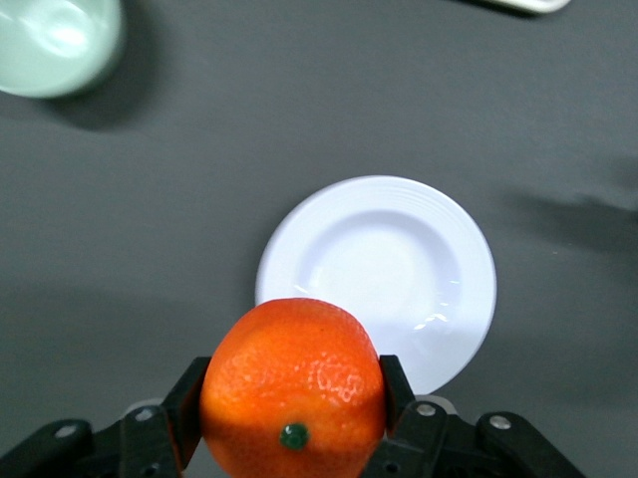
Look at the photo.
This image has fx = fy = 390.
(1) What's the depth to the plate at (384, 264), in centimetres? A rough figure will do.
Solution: Roughly 38 cm.
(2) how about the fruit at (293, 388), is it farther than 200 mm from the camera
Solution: no
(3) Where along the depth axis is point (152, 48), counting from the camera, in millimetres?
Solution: 344 mm.
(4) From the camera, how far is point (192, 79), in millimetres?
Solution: Close to 352 mm.
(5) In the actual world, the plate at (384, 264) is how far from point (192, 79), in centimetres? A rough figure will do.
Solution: It comes to 25 cm.
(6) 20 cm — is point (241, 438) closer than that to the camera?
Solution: yes
